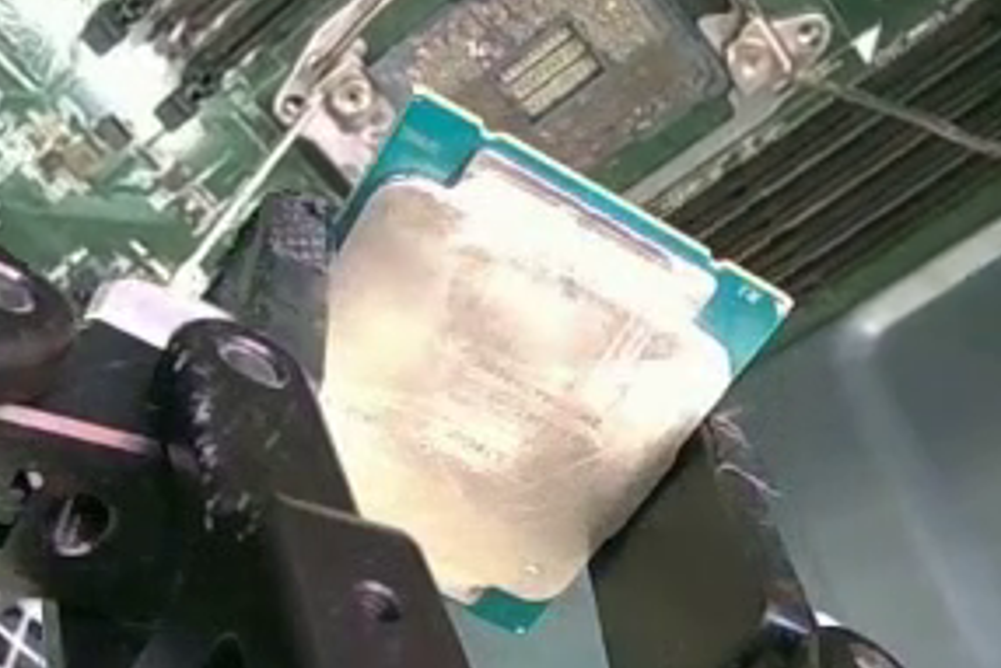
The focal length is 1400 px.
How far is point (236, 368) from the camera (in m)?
0.110
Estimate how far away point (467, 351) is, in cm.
14.2
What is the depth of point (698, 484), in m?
0.144
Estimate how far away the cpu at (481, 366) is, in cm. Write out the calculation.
Physical size ≈ 4.1 cm
Edge pixels: (331, 278), (660, 471)
Size in the image = sqrt((660 - 331)^2 + (471 - 278)^2) = 381 px
Distance = focal length * physical size / size in the image = 1400 * 4.1 / 381 = 15.1 cm
